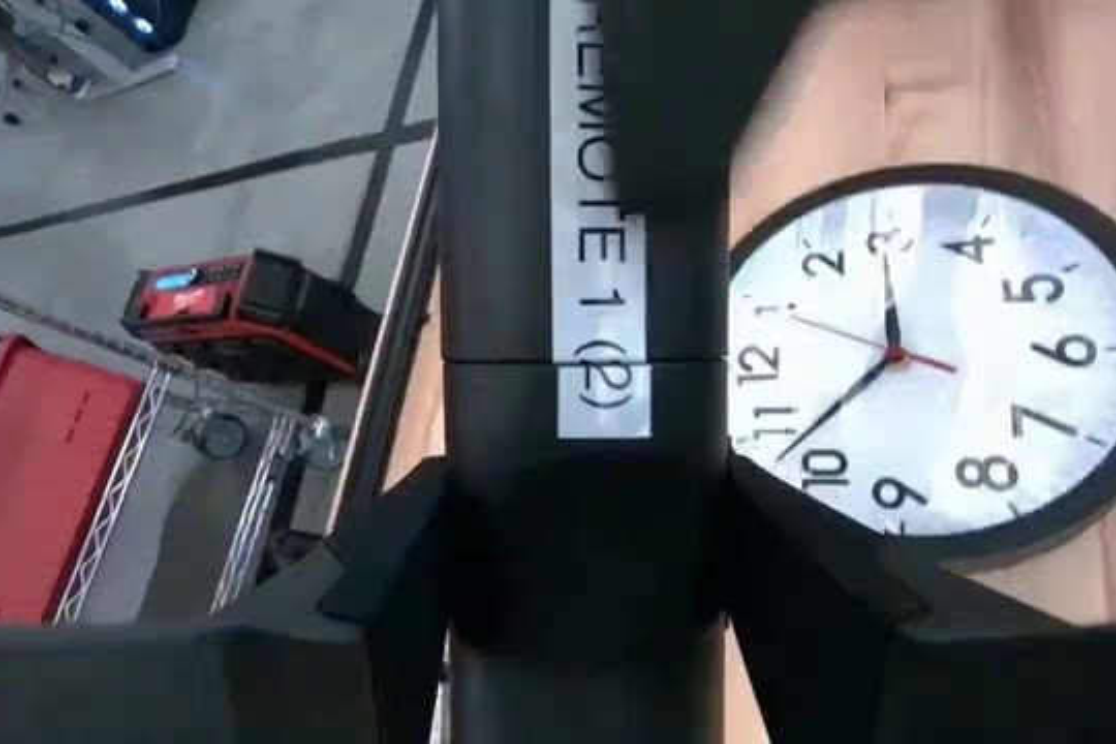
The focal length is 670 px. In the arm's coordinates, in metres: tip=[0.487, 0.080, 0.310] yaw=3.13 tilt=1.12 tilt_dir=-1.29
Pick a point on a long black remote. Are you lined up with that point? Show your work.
Long black remote: pixel (571, 311)
Going straight down, the gripper lands at: (587, 495)
Gap right in the image ≈ 0.016 m (measured in the arm's xy plane; from this camera angle, the point appears left of the landing spot)
Gap up in the image ≈ 0.006 m
Image right, in the arm's axes = (cos(yaw), sin(yaw)) = (cos(3.13), sin(3.13)) = (-1.000, 0.012)
Image up, in the arm's axes = (-sin(yaw), cos(yaw)) = (-0.012, -1.000)
Move = gap right * image right + gap up * image up = 0.016 * (-1.000, 0.012) + 0.006 * (-0.012, -1.000) = (-0.016, -0.006) m
Goal = tip + move = (0.487, 0.080) + (-0.016, -0.006) = (0.471, 0.074) m
Distance to move = sqrt((-0.016)^2 + (-0.006)^2) = 0.017 m
Lined up (within 0.02 m)? 0.017 < 0.02, so yes
